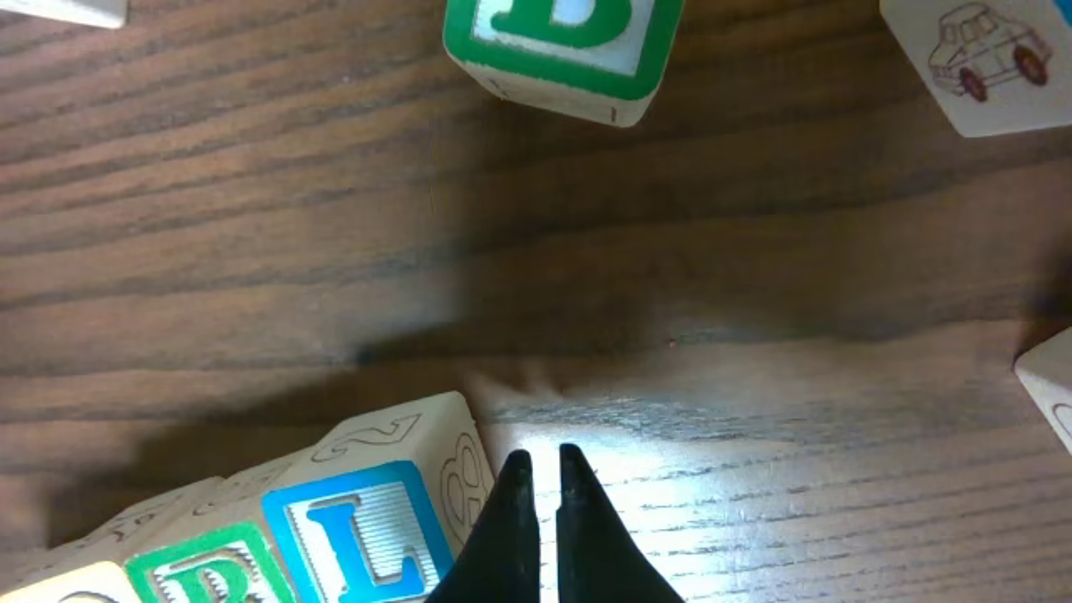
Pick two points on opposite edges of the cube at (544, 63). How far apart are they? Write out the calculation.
Real span ≈ 2.8 cm
Edge pixels: (459, 63), (665, 63)
Span in the image = 665 - 459 = 206 px
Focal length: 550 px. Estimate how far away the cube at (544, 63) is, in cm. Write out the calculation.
Distance = focal length × real span / span in the image = 550 × 2.8 / 206 = 7.5 cm
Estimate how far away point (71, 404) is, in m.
0.129
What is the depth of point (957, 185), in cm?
9.6
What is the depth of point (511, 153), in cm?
10.5
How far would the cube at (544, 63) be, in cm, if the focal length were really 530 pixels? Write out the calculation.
Distance = focal length × real span / span in the image = 530 × 2.8 / 206 = 7.2 cm
